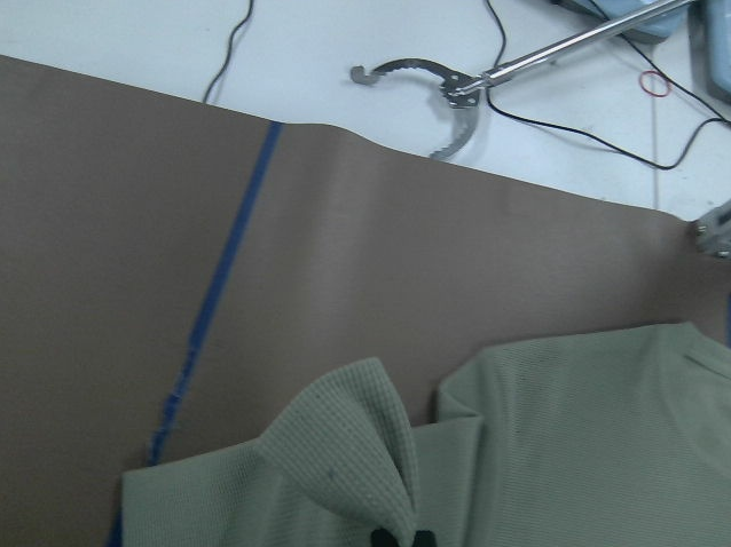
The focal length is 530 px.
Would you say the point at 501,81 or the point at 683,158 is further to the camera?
the point at 683,158

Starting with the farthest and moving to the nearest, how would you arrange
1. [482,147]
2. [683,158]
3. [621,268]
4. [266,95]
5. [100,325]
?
[683,158], [482,147], [266,95], [621,268], [100,325]

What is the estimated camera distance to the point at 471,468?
1.202ft

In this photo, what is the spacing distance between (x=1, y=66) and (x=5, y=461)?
0.289 meters

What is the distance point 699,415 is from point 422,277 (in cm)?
25.0

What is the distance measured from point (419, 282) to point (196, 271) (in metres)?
0.165

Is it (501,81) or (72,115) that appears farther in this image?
(501,81)

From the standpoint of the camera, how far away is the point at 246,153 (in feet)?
1.377

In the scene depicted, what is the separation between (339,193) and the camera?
425 millimetres

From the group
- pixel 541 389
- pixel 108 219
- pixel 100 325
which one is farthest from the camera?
pixel 541 389

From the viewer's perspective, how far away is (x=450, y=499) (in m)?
0.356

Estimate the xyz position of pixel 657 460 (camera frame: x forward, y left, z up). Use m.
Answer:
(0.402, -0.221, -0.142)

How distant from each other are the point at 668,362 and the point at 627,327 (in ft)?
0.143

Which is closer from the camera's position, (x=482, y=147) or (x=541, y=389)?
(x=541, y=389)

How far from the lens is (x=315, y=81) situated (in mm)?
529

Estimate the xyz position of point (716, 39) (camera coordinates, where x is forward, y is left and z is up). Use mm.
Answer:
(634, -420, 281)

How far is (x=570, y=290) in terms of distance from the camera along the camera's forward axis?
44.0 cm

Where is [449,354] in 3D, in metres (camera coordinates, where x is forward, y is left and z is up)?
(0.396, -0.063, -0.060)

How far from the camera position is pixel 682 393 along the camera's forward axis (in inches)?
16.90

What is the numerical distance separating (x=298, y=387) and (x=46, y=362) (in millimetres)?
159

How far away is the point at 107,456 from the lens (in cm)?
32.2

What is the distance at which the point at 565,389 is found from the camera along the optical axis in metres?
0.406

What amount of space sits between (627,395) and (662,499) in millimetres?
78
